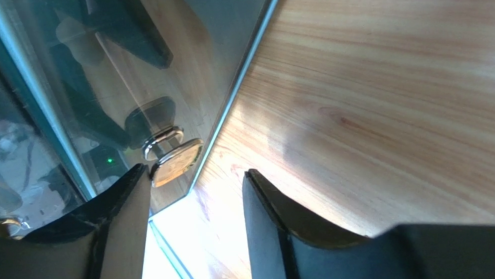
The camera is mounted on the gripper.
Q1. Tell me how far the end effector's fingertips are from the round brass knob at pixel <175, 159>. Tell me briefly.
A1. The distance from the fingertips to the round brass knob at pixel <175, 159> is 13 mm.

